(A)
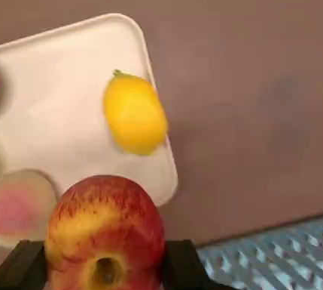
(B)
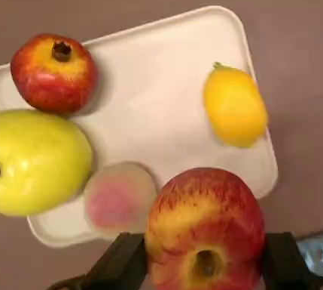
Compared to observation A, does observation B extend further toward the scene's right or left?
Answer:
left
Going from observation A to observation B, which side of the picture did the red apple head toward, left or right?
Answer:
right
